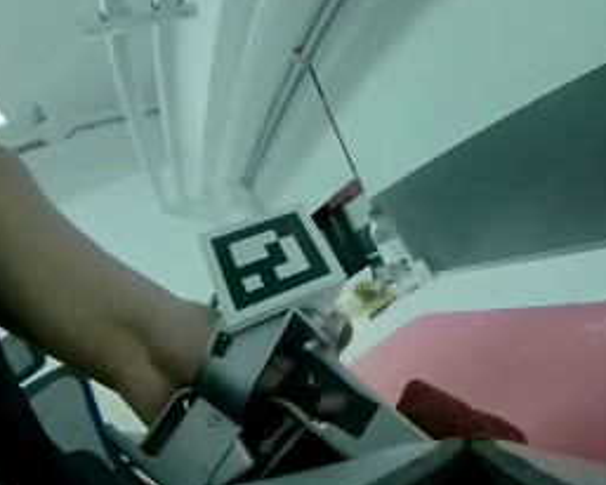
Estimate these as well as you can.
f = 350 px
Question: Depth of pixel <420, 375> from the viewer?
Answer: 0.374 meters

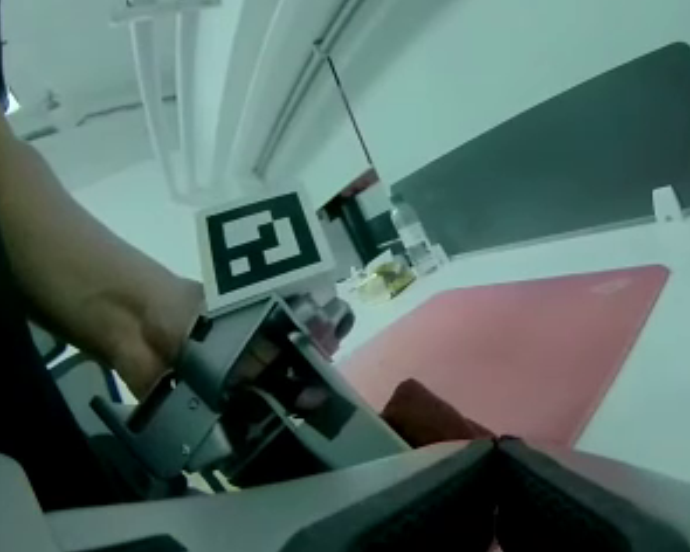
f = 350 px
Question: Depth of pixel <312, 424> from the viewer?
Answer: 0.167 meters

